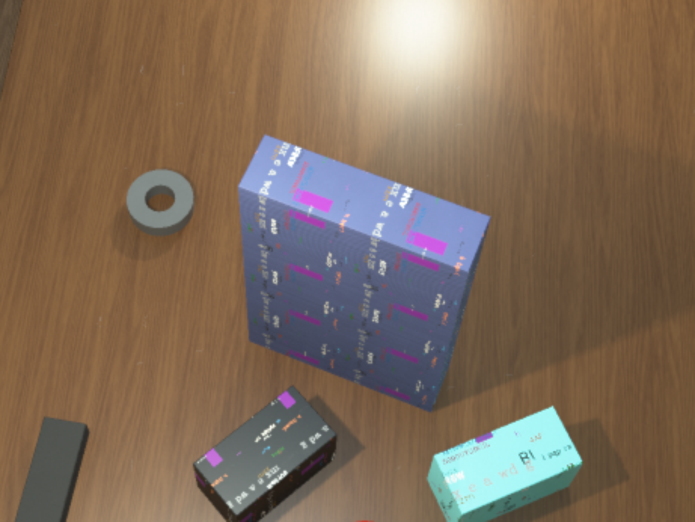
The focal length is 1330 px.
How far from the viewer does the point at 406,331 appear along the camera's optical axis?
1.169 meters

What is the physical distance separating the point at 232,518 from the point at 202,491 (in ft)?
0.202

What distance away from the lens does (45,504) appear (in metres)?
1.231

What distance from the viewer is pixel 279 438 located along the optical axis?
1220mm

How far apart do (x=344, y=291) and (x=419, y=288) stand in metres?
0.087

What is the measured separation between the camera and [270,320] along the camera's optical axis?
1270 millimetres

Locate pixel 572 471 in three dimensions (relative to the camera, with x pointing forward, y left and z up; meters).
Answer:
(1.232, -0.207, -0.194)

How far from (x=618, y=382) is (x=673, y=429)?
6.9cm

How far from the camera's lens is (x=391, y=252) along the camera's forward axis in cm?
105.2

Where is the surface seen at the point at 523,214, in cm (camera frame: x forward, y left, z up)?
(141.7, -18.8, 4.9)

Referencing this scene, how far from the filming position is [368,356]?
1.253m

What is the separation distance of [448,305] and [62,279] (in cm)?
46.3

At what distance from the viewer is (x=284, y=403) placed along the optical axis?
4.053ft

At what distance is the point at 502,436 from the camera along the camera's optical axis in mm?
1228
